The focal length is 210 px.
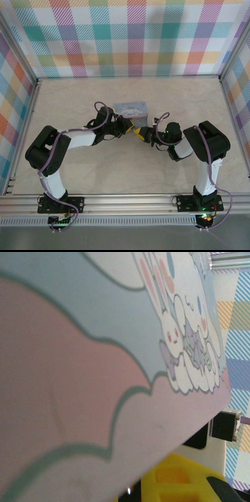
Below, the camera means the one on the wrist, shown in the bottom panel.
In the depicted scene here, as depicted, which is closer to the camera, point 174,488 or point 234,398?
point 174,488

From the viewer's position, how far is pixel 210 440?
16.9 centimetres

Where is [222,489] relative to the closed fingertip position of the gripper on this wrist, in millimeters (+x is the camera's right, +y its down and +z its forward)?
(25, -5, -37)

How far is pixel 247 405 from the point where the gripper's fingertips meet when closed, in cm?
61.5

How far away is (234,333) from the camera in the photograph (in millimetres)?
617

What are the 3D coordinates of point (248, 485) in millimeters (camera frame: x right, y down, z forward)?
(357, 314, 578)

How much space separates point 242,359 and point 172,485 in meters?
0.648

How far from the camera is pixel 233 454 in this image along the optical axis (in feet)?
1.970

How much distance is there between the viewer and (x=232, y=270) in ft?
2.051

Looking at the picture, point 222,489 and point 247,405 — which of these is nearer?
point 222,489

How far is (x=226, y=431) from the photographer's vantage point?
16.2cm

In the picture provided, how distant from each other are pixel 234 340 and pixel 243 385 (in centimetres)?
14.0

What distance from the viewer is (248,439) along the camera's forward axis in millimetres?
584

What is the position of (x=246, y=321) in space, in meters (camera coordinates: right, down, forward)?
(0.365, -0.166, 0.603)

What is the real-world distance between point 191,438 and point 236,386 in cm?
51.8

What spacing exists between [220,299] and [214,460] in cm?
60.7

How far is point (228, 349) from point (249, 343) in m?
0.060

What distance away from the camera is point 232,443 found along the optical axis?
0.603 metres

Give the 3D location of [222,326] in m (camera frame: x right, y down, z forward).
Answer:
(0.308, -0.158, 0.637)

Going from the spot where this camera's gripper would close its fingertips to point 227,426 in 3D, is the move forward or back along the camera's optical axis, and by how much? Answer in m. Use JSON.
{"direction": "forward", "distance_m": 0.069}

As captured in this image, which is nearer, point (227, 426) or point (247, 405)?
point (227, 426)

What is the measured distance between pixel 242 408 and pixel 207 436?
51.5 centimetres

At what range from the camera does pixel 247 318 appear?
60.4cm

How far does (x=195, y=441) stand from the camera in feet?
0.555

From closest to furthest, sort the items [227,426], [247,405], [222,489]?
[222,489], [227,426], [247,405]

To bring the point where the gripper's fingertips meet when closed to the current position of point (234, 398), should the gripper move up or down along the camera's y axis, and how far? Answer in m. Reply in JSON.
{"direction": "down", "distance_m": 0.030}

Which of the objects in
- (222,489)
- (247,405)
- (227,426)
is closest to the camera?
(222,489)
